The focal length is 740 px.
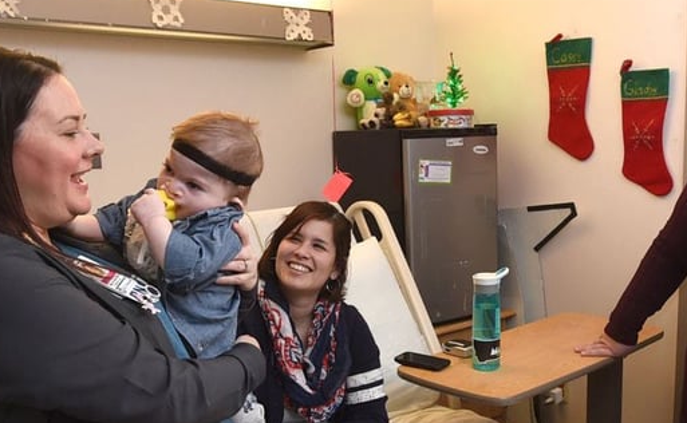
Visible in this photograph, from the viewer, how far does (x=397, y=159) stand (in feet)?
9.72

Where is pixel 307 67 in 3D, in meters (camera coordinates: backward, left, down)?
(-3.30, 0.15, -0.63)

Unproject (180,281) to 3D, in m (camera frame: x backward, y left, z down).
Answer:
(-1.17, 0.25, 0.11)

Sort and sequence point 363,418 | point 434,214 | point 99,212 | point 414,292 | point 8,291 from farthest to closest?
point 434,214 → point 414,292 → point 363,418 → point 99,212 → point 8,291

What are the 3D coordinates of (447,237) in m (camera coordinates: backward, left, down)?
(-3.01, -0.43, 0.11)

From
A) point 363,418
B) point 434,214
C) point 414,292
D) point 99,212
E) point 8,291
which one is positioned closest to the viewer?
point 8,291

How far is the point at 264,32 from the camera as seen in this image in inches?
116

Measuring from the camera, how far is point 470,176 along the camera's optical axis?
3045mm

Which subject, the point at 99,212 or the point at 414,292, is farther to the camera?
the point at 414,292

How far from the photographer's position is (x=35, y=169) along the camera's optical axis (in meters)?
1.04

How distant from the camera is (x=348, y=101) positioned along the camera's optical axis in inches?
132

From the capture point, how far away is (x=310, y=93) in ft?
10.8

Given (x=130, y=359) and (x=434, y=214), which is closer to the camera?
(x=130, y=359)

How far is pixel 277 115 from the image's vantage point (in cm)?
321

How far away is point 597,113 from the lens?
2.92m

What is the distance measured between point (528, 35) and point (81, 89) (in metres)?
1.82

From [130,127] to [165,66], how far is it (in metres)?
0.28

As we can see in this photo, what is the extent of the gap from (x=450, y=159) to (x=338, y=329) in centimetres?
139

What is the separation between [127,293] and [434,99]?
94.3 inches

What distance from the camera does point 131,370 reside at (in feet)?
3.20

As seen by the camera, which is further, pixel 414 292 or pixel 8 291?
pixel 414 292

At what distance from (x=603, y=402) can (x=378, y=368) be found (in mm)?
801

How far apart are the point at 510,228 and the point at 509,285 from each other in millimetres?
265
